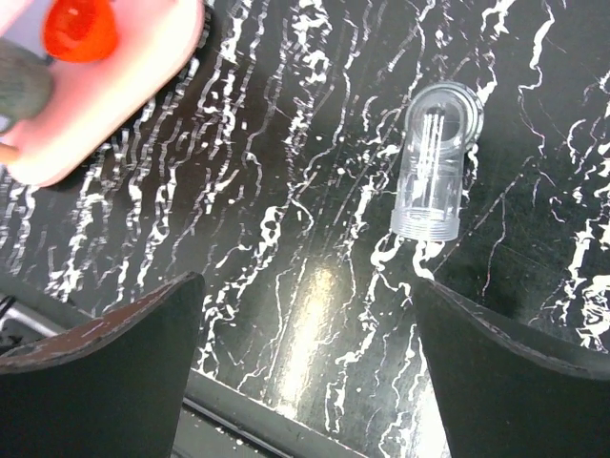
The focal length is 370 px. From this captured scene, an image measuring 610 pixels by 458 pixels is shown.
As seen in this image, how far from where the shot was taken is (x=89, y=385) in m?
0.077

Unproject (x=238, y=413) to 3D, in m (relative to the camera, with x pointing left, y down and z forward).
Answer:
(0.074, 0.192, 0.395)

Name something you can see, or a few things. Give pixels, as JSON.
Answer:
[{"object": "short clear tube", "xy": [436, 162]}]

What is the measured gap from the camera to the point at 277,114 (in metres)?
0.439

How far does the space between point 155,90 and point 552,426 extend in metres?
0.556

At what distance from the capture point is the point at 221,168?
455 millimetres

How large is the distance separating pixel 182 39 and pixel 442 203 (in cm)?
40.0

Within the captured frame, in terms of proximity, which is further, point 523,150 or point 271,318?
point 271,318

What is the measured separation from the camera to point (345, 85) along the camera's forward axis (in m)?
0.412

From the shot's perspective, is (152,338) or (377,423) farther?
(377,423)

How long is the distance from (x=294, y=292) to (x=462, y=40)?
30.8cm

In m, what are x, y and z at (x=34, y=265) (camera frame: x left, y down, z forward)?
(0.411, 0.049, 0.553)

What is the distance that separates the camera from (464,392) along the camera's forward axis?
0.319 ft

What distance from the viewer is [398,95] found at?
1.269 feet

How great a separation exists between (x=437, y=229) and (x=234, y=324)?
0.787ft

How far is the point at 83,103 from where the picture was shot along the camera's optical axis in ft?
1.753

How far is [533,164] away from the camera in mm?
328

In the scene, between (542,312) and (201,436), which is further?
(201,436)
